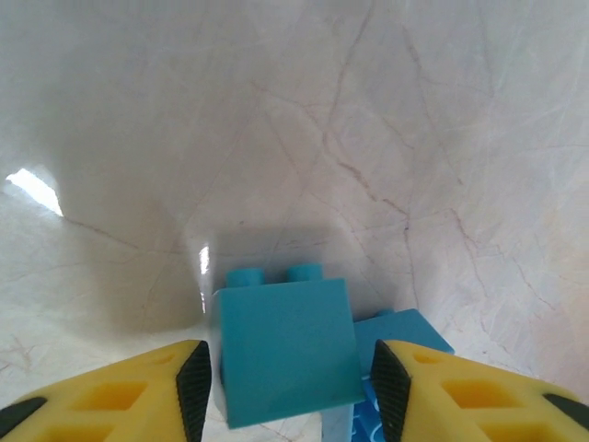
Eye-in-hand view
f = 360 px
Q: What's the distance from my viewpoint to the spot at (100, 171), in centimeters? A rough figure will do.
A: 7 centimeters
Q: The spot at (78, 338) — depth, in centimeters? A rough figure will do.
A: 9 centimeters
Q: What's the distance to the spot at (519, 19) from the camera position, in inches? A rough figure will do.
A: 3 inches
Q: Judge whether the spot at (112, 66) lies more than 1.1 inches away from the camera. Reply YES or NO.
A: YES
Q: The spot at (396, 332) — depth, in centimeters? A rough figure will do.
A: 10 centimeters
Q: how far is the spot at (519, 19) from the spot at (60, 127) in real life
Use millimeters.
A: 100 millimeters
